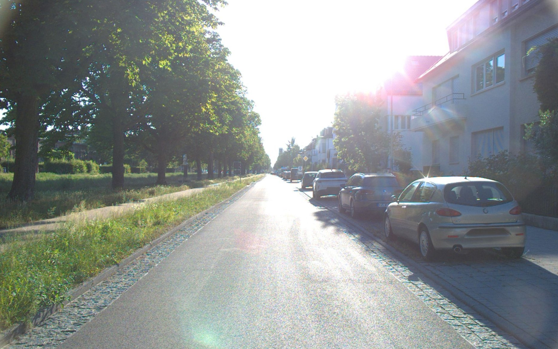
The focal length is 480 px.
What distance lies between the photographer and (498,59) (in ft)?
77.0

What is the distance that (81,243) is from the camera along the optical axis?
8.08m

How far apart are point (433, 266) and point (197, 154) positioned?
164 ft

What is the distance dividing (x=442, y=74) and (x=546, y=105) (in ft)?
42.7

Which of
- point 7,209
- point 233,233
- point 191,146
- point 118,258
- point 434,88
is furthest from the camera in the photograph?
point 191,146

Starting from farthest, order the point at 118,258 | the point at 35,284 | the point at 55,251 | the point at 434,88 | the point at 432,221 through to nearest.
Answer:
1. the point at 434,88
2. the point at 432,221
3. the point at 118,258
4. the point at 55,251
5. the point at 35,284

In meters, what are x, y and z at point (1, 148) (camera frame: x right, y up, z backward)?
(-39.98, 3.53, -69.65)

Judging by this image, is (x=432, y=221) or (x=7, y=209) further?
(x=7, y=209)

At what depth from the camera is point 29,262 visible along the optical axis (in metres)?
6.09

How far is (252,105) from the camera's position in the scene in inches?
2527

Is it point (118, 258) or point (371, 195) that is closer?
point (118, 258)

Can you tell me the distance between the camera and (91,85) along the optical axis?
25.4 m

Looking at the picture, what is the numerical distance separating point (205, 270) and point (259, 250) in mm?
1923

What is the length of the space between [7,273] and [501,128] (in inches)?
778

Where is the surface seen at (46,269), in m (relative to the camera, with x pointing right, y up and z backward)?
(-2.74, -1.07, -5.72)

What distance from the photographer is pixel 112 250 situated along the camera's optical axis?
8077mm

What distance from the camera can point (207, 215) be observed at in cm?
1611

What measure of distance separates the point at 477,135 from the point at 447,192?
16225mm

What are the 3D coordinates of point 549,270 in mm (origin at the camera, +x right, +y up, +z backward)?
(4035, -1369, -7163)

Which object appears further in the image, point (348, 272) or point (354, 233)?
point (354, 233)

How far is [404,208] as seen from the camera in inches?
389

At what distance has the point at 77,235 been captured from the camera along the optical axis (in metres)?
8.38

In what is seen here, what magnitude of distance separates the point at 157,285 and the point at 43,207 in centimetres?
1000
